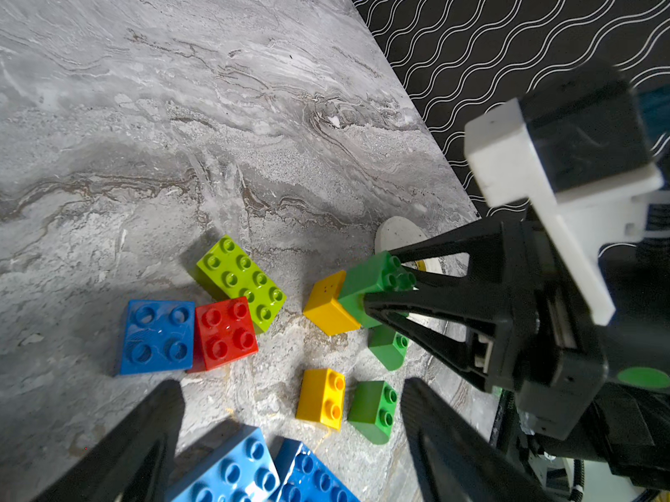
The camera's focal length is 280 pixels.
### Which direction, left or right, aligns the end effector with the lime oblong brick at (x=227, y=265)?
left

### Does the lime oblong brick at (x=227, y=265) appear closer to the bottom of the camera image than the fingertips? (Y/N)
N

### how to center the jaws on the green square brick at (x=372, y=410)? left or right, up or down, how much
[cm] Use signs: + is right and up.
(5.9, -11.6)

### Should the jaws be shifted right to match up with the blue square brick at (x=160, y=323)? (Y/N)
N

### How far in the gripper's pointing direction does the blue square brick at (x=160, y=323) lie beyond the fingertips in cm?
4.4

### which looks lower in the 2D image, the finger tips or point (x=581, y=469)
point (x=581, y=469)

